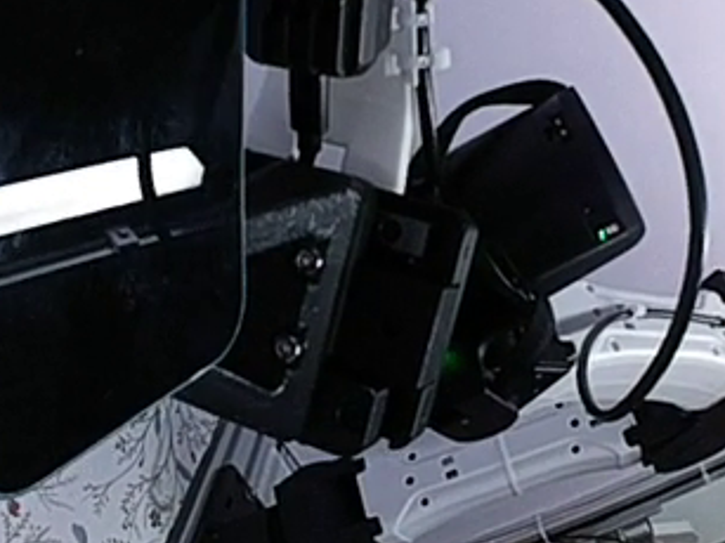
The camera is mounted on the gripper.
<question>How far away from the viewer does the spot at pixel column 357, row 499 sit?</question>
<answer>Approx. 55 cm.</answer>
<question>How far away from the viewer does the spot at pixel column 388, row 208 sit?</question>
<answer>Approx. 21 cm.</answer>
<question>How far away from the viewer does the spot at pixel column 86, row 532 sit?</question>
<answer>Approx. 49 cm.</answer>
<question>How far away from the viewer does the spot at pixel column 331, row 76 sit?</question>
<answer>Approx. 19 cm.</answer>
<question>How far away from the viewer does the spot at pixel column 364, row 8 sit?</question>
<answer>Approx. 19 cm.</answer>
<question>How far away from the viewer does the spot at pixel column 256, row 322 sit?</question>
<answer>Approx. 18 cm.</answer>
